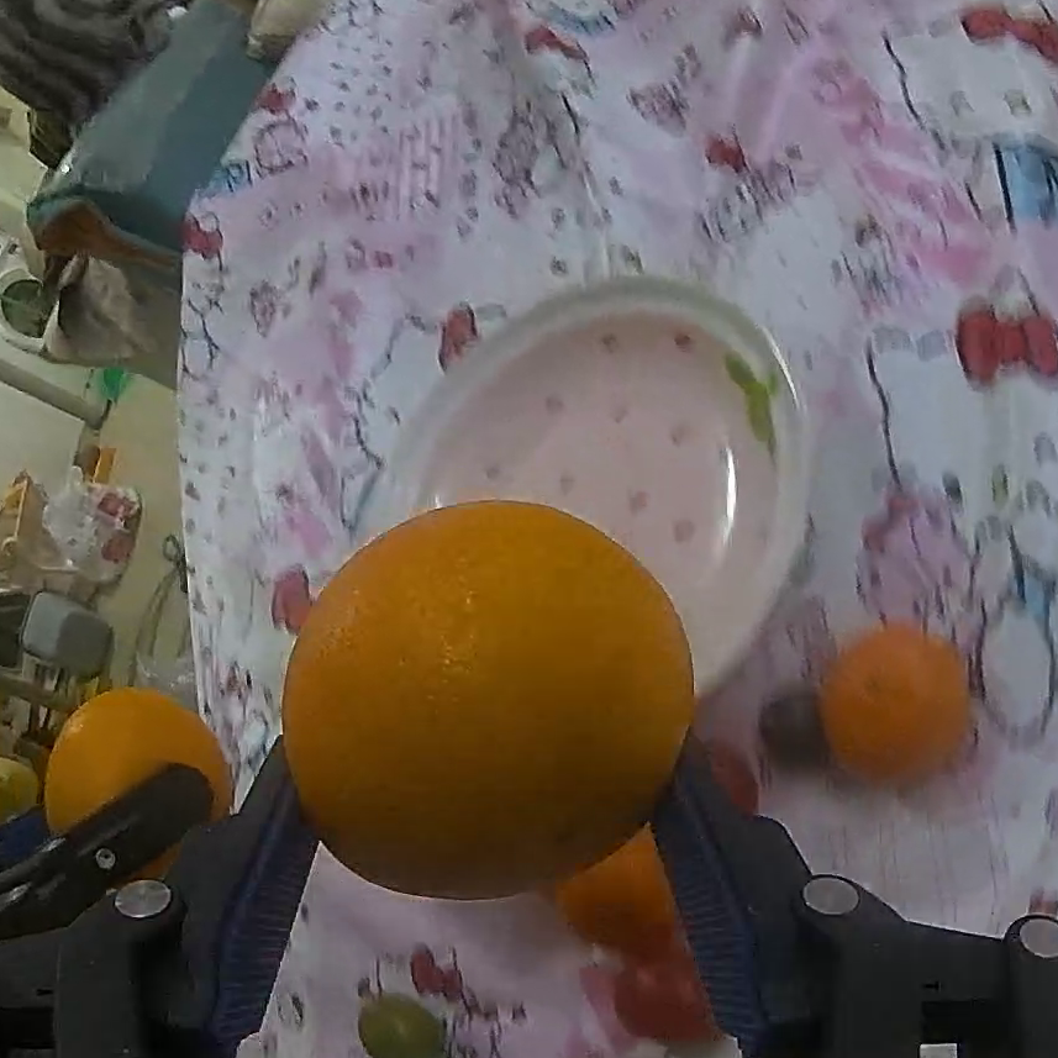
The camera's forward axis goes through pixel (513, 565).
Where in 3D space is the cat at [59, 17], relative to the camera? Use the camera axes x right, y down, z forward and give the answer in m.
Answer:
(-0.387, -0.492, 0.479)
